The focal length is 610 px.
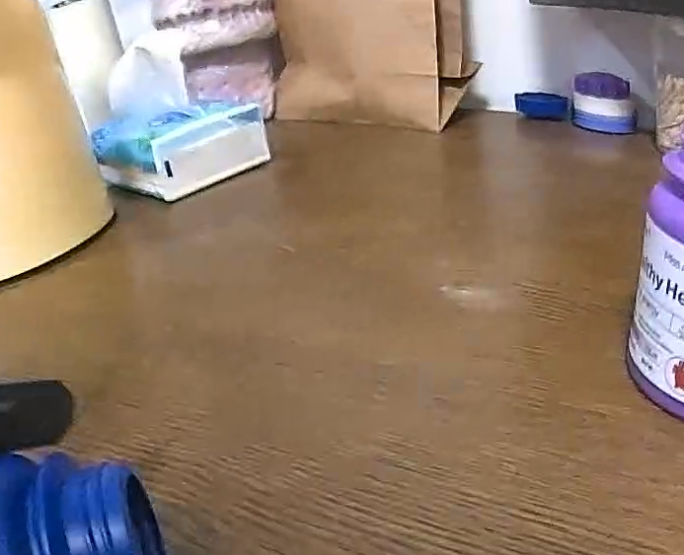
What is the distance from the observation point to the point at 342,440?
0.202 meters

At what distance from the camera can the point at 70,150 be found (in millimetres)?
390

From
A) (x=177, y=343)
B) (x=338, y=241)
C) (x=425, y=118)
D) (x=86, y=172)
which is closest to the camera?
(x=177, y=343)

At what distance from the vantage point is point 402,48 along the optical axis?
52.6 cm

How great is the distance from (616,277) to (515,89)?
1.205 ft

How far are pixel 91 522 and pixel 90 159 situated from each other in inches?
14.10

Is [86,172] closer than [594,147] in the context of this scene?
Yes

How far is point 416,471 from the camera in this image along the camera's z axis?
0.185 metres

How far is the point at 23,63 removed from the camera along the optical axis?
13.50 inches

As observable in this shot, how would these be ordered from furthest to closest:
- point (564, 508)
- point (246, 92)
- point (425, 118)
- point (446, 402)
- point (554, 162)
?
point (246, 92)
point (425, 118)
point (554, 162)
point (446, 402)
point (564, 508)

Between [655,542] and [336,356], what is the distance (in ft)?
0.468

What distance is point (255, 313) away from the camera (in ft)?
0.929

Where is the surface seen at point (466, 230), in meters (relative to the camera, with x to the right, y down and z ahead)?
(0.070, -0.029, 0.340)

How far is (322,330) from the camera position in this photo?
26.4cm

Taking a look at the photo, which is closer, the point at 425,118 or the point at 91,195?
the point at 91,195

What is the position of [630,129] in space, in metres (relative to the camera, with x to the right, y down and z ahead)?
(0.267, -0.153, 0.514)

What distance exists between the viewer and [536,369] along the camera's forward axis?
22.5cm

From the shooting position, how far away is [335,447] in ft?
0.652

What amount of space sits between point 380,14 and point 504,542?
0.489 metres

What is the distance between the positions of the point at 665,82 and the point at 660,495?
0.397 metres

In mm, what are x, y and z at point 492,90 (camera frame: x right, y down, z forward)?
(157, -201, 601)

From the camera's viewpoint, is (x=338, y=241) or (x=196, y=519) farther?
(x=338, y=241)

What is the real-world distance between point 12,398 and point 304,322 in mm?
152
